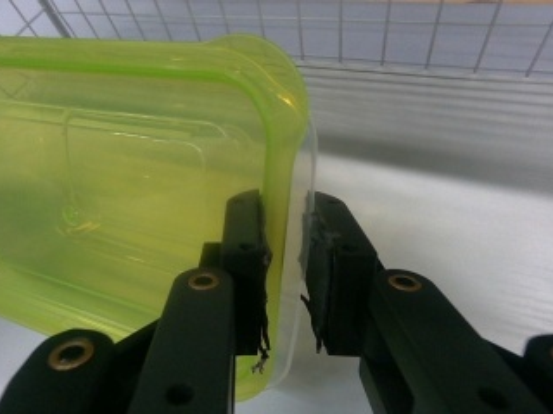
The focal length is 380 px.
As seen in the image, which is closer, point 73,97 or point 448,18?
point 73,97

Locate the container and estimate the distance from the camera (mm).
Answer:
[113,173], 140 mm

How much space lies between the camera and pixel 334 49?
27.0 centimetres

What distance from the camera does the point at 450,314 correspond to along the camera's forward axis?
0.213 ft

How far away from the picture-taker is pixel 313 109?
224mm

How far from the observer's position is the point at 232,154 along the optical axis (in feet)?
0.40

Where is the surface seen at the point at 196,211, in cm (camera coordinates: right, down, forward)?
(-2.9, 0.2, 13.2)

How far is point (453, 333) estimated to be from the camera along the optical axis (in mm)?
60

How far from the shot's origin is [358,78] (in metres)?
0.23

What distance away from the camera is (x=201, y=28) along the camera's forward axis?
0.31 m

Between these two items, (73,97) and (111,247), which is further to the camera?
(111,247)

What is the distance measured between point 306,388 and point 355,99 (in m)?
0.16

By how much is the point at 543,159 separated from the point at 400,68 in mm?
92

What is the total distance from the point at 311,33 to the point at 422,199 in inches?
6.64

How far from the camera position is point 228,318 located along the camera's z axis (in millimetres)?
61

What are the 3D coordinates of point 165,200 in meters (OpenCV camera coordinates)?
(-0.041, -0.002, 0.135)

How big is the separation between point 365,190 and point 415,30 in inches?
5.79

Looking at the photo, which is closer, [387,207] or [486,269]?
[486,269]
